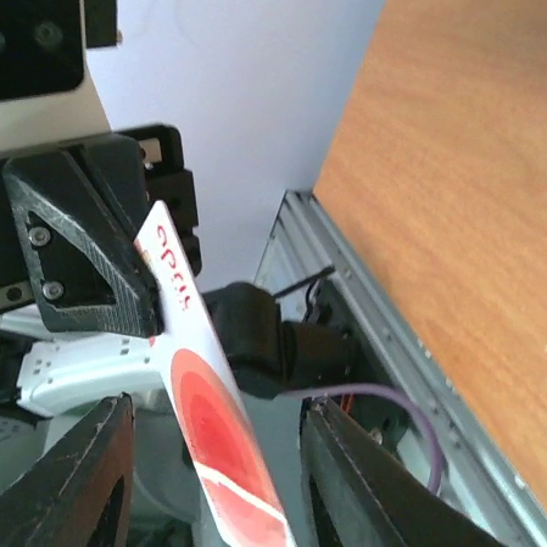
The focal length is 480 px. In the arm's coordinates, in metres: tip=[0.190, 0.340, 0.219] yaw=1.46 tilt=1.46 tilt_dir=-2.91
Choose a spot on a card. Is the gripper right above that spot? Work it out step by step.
Card: pixel (188, 357)
Where the gripper would land: (228, 422)
Gap right in the picture ≈ -0.005 m
Gap up in the picture ≈ 0.017 m
Picture right, in the arm's axes = (cos(yaw), sin(yaw)) = (cos(1.46), sin(1.46)) = (0.111, 0.994)
Picture up, in the arm's axes = (-sin(yaw), cos(yaw)) = (-0.994, 0.111)
Move = gap right × picture right + gap up × picture up = -0.005 × (0.111, 0.994) + 0.017 × (-0.994, 0.111) = (-0.017, -0.003) m
Target = tip + move = (0.190, 0.340) + (-0.017, -0.003) = (0.173, 0.337) m
Length of the move = √((-0.017)² + (-0.003)²) = 0.017 m
Lined up (within 0.02 m)? 0.017 < 0.02, so yes
